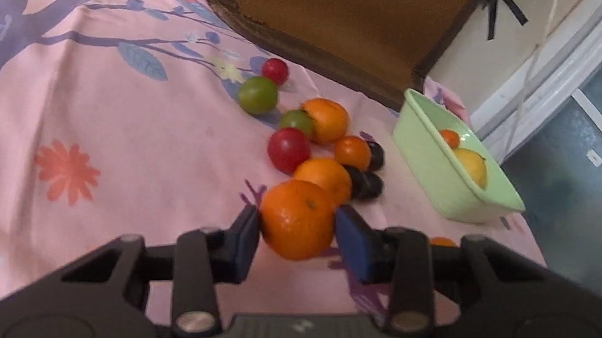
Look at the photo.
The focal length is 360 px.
Question: From the camera's point of view, is the green basket or the round orange at (298, 224) farther away?
Answer: When the round orange at (298, 224) and the green basket are compared by camera distance, the farther is the green basket.

Question: Using depth, how far is the round orange at (298, 224) from the green fruit at (258, 95), in mm?
Answer: The distance separating the round orange at (298, 224) and the green fruit at (258, 95) is roughly 136 millimeters.

Question: How wide is the green fruit at (258, 95), for grasping purposes, in mm?
Answer: To grasp the green fruit at (258, 95), the gripper must open about 29 millimeters.

Question: In terms of distance to the camera, which is greater: the pink floral cloth or the green fruit at (258, 95)?
Answer: From the camera's viewpoint, the farther of the pink floral cloth and the green fruit at (258, 95) is the green fruit.

